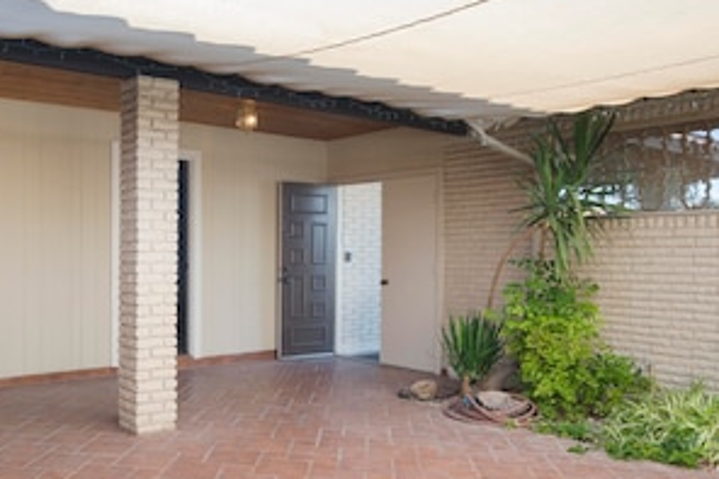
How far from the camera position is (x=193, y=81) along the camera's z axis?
453 cm

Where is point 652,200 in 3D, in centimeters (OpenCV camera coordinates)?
(226, -30, 580)

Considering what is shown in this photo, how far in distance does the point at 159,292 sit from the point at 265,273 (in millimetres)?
3240

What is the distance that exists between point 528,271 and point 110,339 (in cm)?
400

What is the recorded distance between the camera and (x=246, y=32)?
3.47m

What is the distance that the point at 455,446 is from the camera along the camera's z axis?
15.0 feet

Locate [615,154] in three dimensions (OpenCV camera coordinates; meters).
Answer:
(2.06, -0.69, 6.02)

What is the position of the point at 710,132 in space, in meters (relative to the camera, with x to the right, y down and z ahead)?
(2.54, -0.78, 5.52)

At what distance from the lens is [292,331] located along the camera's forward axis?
25.6 feet

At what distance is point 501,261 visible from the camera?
6567 mm

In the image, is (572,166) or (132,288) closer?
(132,288)

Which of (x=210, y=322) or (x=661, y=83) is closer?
(x=661, y=83)

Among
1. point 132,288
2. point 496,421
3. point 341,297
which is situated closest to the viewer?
point 132,288

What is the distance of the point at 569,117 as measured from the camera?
5.94 meters

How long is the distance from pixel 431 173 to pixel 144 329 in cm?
381

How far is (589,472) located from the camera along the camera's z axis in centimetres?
417

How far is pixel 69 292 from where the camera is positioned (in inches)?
241

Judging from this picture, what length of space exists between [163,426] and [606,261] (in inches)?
150

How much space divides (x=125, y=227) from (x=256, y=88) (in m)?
1.36

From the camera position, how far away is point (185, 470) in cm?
371

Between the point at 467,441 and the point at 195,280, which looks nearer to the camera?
the point at 467,441

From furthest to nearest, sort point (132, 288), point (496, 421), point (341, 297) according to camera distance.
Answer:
point (341, 297), point (496, 421), point (132, 288)

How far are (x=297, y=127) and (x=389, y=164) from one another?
43.6 inches
